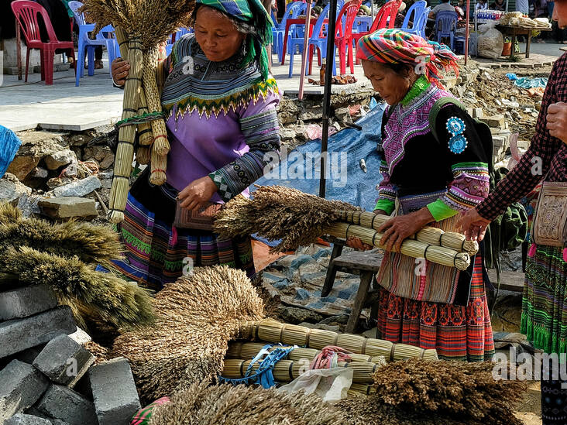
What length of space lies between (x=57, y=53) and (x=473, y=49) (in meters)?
9.23

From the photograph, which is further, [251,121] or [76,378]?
[251,121]

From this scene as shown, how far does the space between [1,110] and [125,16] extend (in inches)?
156

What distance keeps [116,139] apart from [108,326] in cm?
107

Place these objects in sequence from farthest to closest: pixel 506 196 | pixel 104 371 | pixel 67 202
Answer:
1. pixel 67 202
2. pixel 506 196
3. pixel 104 371

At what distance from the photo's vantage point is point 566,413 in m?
2.80

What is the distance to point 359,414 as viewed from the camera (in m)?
2.06

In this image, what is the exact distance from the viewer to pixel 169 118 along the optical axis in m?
3.23

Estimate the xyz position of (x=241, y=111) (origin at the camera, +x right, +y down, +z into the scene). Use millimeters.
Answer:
(-167, -401, 3132)

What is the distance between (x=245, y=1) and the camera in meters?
2.98

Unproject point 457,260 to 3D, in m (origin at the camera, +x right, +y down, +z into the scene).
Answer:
(0.59, 0.16, 2.65)

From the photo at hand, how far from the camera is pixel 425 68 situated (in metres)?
3.06

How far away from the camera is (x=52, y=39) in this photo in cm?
894

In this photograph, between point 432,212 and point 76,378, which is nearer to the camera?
point 76,378

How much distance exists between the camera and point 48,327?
2.42m

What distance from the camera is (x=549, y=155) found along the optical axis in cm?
284

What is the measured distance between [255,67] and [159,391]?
4.67ft

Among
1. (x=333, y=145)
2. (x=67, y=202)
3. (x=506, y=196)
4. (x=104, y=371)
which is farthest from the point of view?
(x=333, y=145)

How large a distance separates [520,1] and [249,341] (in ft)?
68.2

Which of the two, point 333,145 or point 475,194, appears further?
point 333,145

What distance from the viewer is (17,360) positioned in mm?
2418

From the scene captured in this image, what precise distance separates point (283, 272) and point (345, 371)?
12.2 ft

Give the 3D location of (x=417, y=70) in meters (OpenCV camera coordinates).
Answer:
(0.52, -0.55, 3.03)
